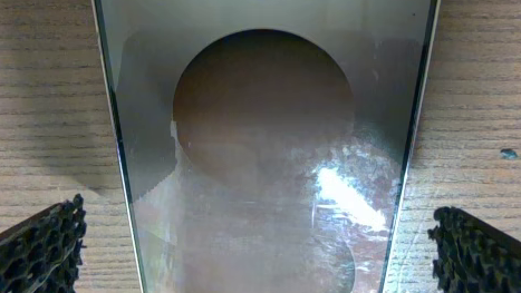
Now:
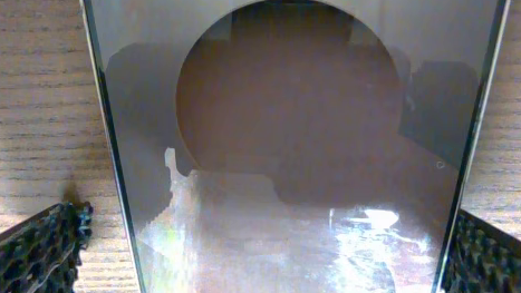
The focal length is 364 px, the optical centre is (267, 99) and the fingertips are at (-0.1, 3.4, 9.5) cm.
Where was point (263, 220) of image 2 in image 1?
[243, 206]
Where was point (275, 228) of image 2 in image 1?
[253, 214]
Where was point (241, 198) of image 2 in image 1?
[226, 188]
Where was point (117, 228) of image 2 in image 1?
[119, 217]
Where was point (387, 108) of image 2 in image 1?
[343, 116]
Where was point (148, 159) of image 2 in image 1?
[149, 156]
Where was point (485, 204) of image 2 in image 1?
[429, 193]
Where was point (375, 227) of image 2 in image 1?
[336, 212]
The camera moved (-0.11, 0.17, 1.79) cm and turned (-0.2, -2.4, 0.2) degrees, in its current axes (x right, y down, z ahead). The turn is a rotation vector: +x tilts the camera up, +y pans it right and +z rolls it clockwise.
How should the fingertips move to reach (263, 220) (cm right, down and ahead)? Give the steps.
Same point in image 1: (243, 206)
Lens distortion: small
With the camera's turn undone = (243, 206) rotated by (0.2, 2.4, -0.2) degrees = (259, 204)
Disparity in y = 204 − 220 = -16 px
Pixels from centre = 204 − 99 = 105 px
Depth = (focal length × move down − pixels from centre × move ahead) ÷ disparity = (364 × 0.17 − 105 × 1.79) ÷ (-16) = (61.88 − 187.95) ÷ (-16) = -126.07 ÷ (-16) = 7.9 cm
Right of the camera = (x − centre x) × depth ÷ focal length = (263 − 267) × 7.9 ÷ 364 = -0.1 cm
Down from the camera = (y − centre y) × depth ÷ focal length = (220 − 99) × 7.9 ÷ 364 = 2.6 cm
Offset = (right, down, depth) − fingertips = (-0.1, 2.6, 7.9) − (-0.1, 3.4, 9.5) = (0.0, -0.8, -1.6) cm
Is that point where the fingertips would close? maybe
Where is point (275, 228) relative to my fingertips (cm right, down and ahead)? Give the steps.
Same point in image 1: (253, 214)
Lens distortion: small
With the camera's turn undone = (253, 214) rotated by (0.2, 2.4, -0.2) degrees = (269, 213)
Disparity in y = 213 − 228 = -15 px
Pixels from centre = 213 − 99 = 114 px
Depth = (focal length × move down − pixels from centre × move ahead) ÷ disparity = (364 × 0.17 − 114 × 1.79) ÷ (-15) = (61.88 − 204.06) ÷ (-15) = -142.18 ÷ (-15) = 9.5 cm
Right of the camera = (x − centre x) × depth ÷ focal length = (275 − 267) × 9.5 ÷ 364 = 0.2 cm
Down from the camera = (y − centre y) × depth ÷ focal length = (228 − 99) × 9.5 ÷ 364 = 3.4 cm
Offset = (right, down, depth) − fingertips = (0.2, 3.4, 9.5) − (-0.1, 3.4, 9.5) = (0.3, 0.0, 0.0) cm
Is that point where the fingertips would close? yes
